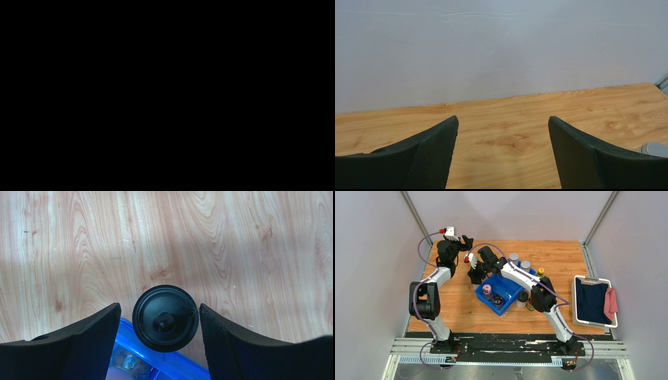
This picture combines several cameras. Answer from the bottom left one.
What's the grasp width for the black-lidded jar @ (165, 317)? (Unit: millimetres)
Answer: approximately 60 mm
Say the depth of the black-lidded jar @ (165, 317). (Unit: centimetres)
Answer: approximately 12.3 cm
